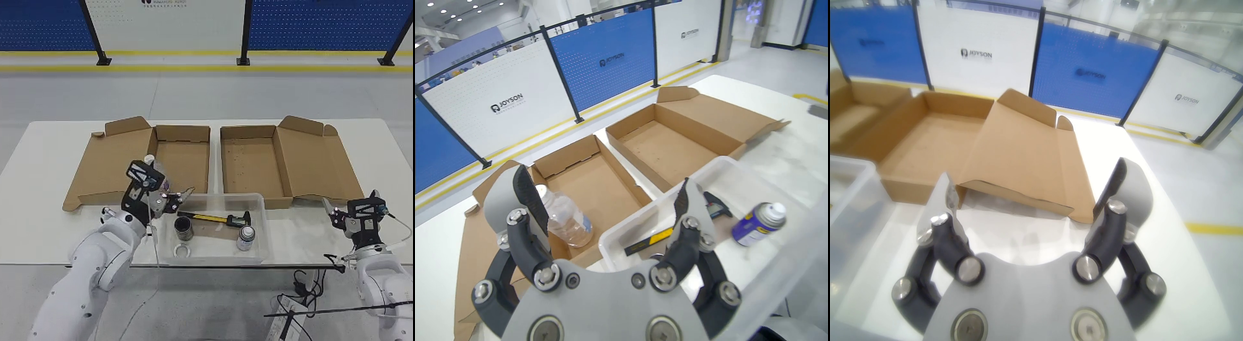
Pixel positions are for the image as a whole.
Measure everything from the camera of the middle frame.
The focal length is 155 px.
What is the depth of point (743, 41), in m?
3.190
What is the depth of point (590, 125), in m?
2.234
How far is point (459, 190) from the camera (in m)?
1.919
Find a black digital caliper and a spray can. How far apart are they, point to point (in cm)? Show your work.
Black digital caliper: pixel (715, 210), depth ≈ 31.5 cm
Spray can: pixel (758, 222), depth ≈ 21.8 cm
Difference across the image ≈ 0.4 cm
Depth difference = 31.5 − 21.8 = 9.7 cm
Distance = √(difference across the image² + depth difference²) = √(0.4² + 9.7²) = 9.7 cm
